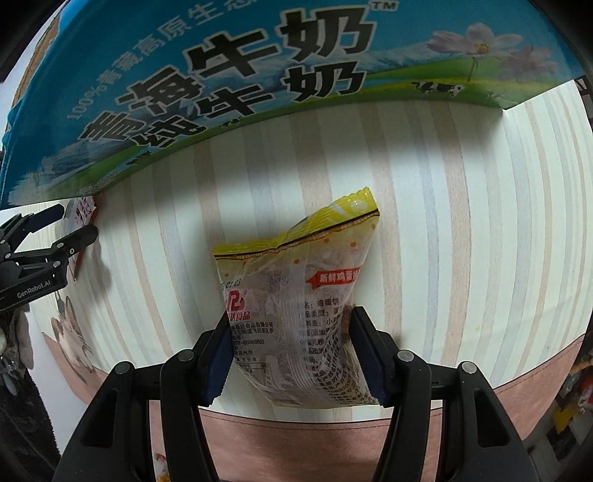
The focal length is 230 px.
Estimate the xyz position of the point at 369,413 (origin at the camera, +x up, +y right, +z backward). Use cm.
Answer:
(-12.3, 5.7, -13.6)

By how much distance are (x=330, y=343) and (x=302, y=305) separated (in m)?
0.02

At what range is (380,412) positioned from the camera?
5.27 inches

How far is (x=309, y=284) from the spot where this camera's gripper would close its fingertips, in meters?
0.04

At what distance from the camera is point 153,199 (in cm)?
12.5

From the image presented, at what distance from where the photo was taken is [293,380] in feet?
0.31

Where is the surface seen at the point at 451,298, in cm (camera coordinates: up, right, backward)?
(-2.6, 8.8, -10.5)

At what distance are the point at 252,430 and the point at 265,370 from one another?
0.428ft

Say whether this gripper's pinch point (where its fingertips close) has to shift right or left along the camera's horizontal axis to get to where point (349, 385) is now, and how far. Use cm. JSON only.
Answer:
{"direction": "right", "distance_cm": 2.6}

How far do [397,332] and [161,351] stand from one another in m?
0.18

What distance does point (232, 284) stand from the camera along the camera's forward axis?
10.5 cm

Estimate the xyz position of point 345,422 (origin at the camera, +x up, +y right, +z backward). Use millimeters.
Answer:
(-135, 41, -141)

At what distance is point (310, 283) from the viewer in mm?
95

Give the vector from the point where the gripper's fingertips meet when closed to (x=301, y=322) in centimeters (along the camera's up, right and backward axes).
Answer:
(0.7, 0.2, 3.5)

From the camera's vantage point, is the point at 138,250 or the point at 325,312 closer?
the point at 325,312

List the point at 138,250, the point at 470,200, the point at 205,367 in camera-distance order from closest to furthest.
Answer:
the point at 205,367 < the point at 470,200 < the point at 138,250

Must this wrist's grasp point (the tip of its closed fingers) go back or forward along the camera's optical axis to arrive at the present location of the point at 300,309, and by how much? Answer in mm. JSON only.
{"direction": "back", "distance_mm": 34}

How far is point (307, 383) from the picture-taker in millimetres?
93

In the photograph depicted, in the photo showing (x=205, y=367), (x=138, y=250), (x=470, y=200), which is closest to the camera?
(x=205, y=367)

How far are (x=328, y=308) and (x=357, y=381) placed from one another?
4.3cm

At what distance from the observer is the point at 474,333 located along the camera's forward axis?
0.346 ft

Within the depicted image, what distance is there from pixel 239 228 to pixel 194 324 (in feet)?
0.25

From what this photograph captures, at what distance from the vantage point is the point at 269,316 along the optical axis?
0.319ft

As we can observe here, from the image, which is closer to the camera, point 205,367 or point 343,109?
point 205,367

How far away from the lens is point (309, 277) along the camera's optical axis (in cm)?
9.6

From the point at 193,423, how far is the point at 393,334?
0.362ft

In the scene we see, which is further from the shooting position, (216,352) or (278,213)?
(278,213)
